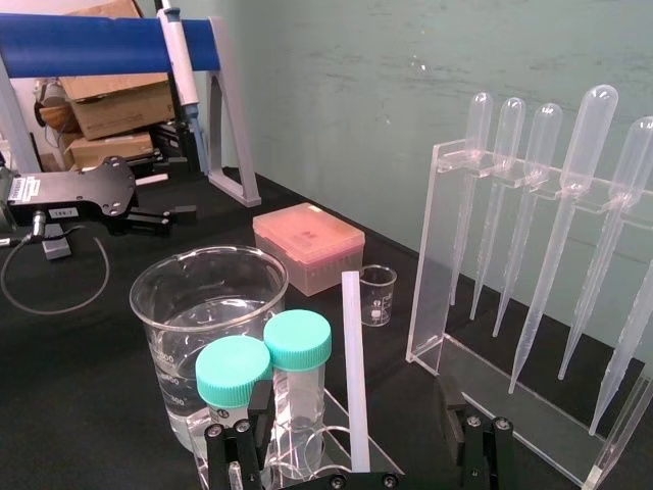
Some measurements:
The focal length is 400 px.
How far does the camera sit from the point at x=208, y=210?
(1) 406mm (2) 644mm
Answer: 2
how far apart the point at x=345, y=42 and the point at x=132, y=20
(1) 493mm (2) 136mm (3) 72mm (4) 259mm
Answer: 1
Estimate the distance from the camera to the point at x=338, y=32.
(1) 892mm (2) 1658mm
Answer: 1
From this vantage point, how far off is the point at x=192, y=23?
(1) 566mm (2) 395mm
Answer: 1
